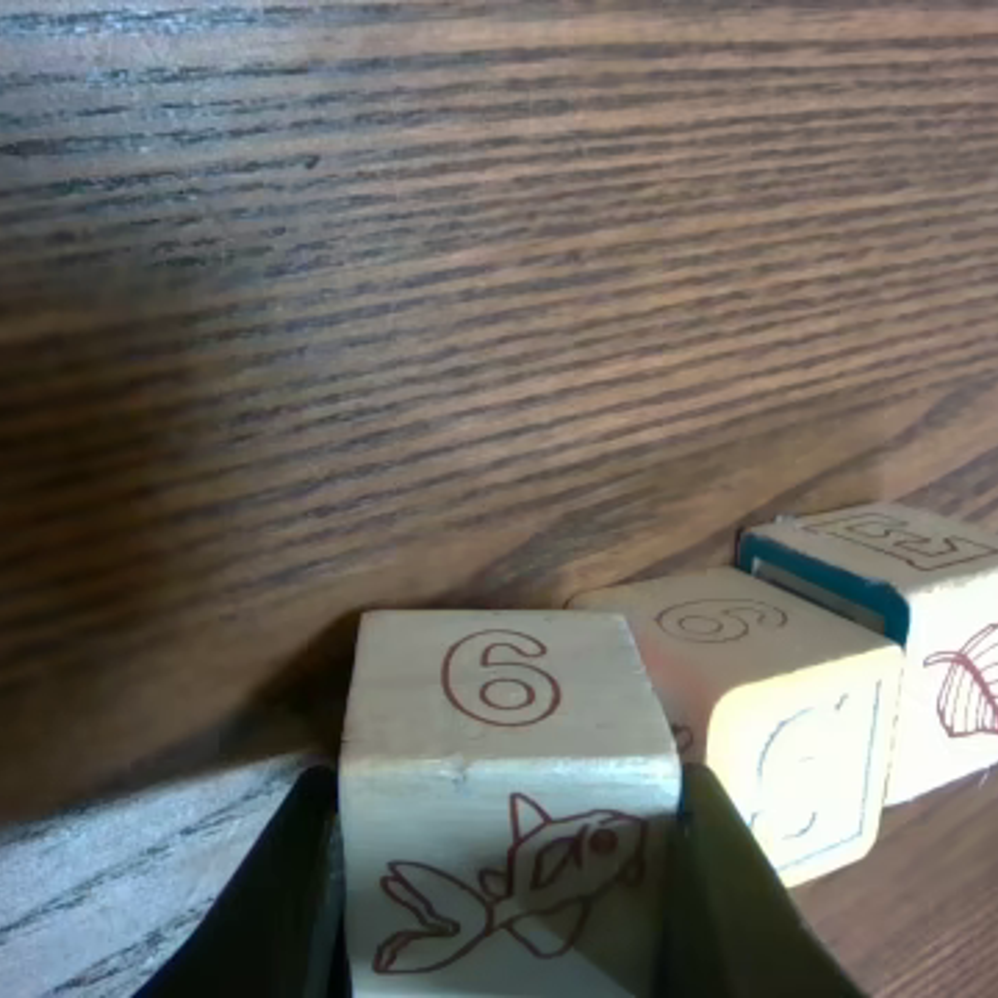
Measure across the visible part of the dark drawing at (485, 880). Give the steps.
Real span ≈ 2.4 cm
Edges: (384, 892), (643, 863)
Apparent span = √((643 − 384)² + (892 − 863)²) = 261 px
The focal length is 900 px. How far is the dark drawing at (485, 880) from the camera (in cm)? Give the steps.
Distance from the camera = focal length × real span ÷ apparent span = 900 × 2.4 ÷ 261 = 8.3 cm
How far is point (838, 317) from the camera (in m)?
0.13
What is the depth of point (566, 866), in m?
0.08
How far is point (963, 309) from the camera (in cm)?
13.9
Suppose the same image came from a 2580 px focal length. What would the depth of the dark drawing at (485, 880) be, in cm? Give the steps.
Distance from the camera = focal length × real span ÷ apparent span = 2580 × 2.4 ÷ 261 = 23.7 cm
